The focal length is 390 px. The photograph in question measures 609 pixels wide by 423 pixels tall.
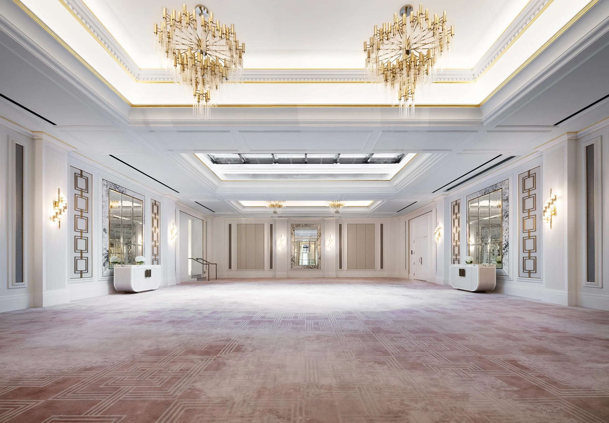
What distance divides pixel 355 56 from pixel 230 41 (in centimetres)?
222

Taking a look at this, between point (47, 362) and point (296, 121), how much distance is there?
4.78 metres

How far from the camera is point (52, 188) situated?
7.47 metres

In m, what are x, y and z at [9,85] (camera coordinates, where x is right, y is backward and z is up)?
(-3.84, -5.05, 1.64)

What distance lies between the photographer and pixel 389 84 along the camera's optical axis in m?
5.25

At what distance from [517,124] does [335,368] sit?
18.5 ft

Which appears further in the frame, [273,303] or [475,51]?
[273,303]

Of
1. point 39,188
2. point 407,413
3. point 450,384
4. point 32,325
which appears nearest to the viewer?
point 407,413

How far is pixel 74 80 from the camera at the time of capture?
5.04m

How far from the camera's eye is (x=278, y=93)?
652cm

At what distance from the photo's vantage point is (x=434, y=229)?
1493cm

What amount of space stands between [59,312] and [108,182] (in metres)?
4.48

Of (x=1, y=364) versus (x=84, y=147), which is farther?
(x=84, y=147)

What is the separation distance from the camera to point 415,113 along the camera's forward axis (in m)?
6.56

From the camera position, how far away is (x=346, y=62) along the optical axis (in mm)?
6352

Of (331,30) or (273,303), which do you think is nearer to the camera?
(331,30)

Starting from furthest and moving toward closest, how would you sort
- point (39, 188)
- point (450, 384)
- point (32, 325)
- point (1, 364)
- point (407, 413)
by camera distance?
1. point (39, 188)
2. point (32, 325)
3. point (1, 364)
4. point (450, 384)
5. point (407, 413)

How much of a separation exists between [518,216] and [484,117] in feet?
12.7

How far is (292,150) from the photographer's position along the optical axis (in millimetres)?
8203

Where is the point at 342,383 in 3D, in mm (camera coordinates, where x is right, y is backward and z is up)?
(269, -2773, -1230)

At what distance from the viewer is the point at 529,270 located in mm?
8820

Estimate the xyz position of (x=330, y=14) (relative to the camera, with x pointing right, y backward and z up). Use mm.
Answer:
(347, -5129, 2604)

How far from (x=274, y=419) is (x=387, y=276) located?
61.4 feet
